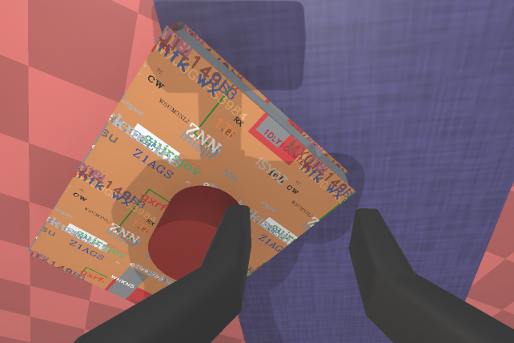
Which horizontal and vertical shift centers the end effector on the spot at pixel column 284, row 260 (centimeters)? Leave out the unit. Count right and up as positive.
-0.4, -11.6

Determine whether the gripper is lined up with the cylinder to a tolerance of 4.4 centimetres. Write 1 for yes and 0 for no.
0

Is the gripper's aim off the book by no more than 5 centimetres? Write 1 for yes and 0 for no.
0

